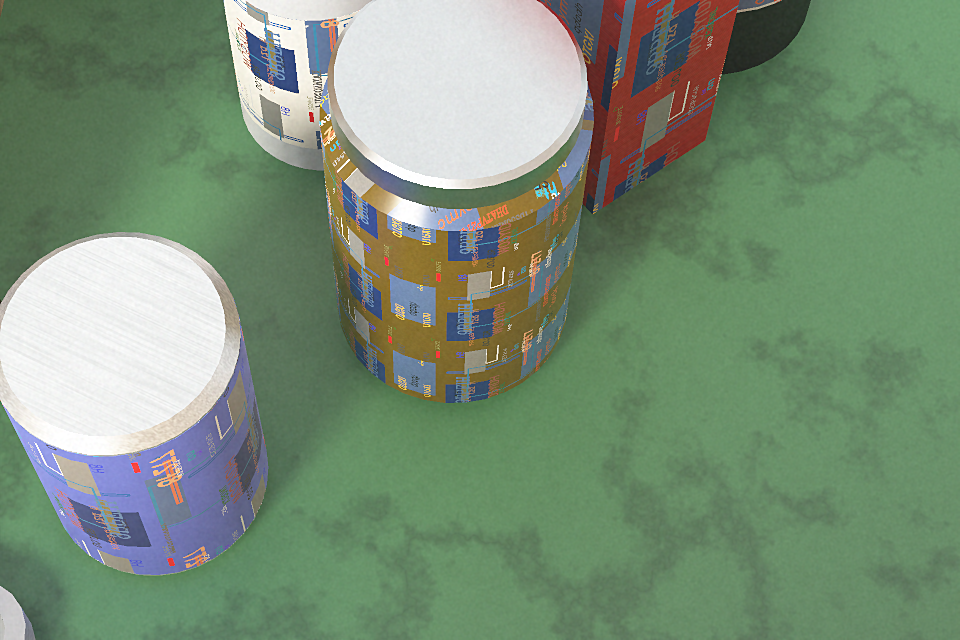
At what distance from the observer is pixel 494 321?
1.914ft

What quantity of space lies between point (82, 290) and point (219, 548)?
0.375 ft

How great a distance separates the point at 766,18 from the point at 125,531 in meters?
0.309

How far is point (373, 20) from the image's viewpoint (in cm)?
53.8

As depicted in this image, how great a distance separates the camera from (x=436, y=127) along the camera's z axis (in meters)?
0.521

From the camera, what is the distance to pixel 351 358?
647 millimetres

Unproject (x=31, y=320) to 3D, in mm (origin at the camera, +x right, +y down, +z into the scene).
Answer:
(-132, 0, 528)

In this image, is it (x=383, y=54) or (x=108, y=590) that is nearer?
(x=383, y=54)

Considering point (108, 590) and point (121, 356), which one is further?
point (108, 590)

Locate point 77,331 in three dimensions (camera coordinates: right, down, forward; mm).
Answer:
(-118, 3, 527)

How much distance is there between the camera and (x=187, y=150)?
68.7cm

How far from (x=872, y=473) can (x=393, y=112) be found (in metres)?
0.227

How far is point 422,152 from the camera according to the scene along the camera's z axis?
51.7cm

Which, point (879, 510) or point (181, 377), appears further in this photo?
point (879, 510)

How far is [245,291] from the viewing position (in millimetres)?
659

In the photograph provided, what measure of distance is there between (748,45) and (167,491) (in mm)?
296

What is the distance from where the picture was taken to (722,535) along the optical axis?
2.032 feet
